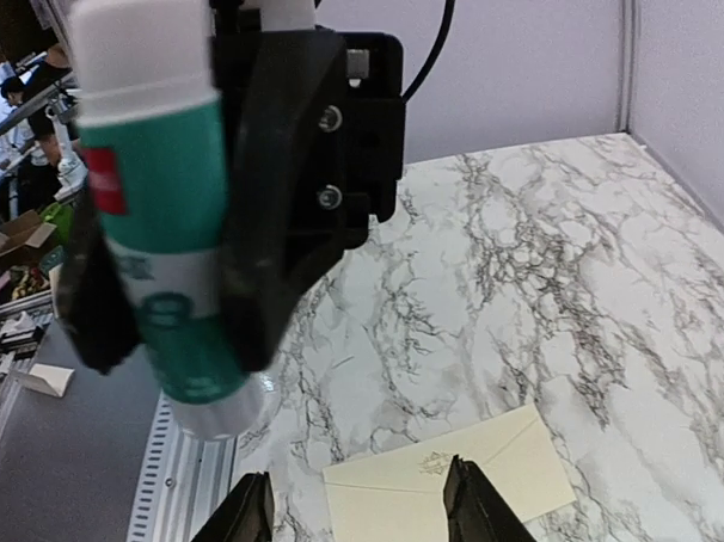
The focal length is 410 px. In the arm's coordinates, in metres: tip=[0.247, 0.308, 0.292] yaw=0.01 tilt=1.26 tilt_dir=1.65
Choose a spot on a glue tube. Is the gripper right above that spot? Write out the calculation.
Glue tube: pixel (148, 118)
Spot straight below the gripper: (349, 492)
Gap right in the picture ~ -0.003 m
Gap up in the picture ~ 0.011 m
Picture right, in the arm's axes = (cos(yaw), sin(yaw)) = (cos(0.01), sin(0.01)) = (1.000, 0.010)
Picture up, in the arm's axes = (-sin(yaw), cos(yaw)) = (-0.010, 1.000)
Move = gap right * picture right + gap up * picture up = -0.003 * (1.000, 0.010) + 0.011 * (-0.010, 1.000) = (-0.003, 0.011) m
Target = tip + move = (0.247, 0.308) + (-0.003, 0.011) = (0.244, 0.319) m
Length of the move = sqrt((-0.003)**2 + 0.011**2) = 0.011 m
Lined up (within 0.02 m)? 0.011 < 0.02, so yes
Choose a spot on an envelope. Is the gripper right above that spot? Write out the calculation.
Envelope: pixel (385, 496)
Spot straight below the gripper: (349, 492)
Gap right in the picture ~ -0.026 m, ignoring height (the point only appears right of the landing spot because of the viewpoint)
Gap up in the picture ~ 0.080 m
Picture right, in the arm's axes = (cos(yaw), sin(yaw)) = (cos(0.01), sin(0.01)) = (1.000, 0.010)
Picture up, in the arm's axes = (-sin(yaw), cos(yaw)) = (-0.010, 1.000)
Move = gap right * picture right + gap up * picture up = -0.026 * (1.000, 0.010) + 0.080 * (-0.010, 1.000) = (-0.027, 0.080) m
Target = tip + move = (0.247, 0.308) + (-0.027, 0.080) = (0.220, 0.388) m
Length of the move = sqrt((-0.027)**2 + 0.080**2) = 0.084 m
Lined up (within 0.02 m)? 0.084 >= 0.02, so no
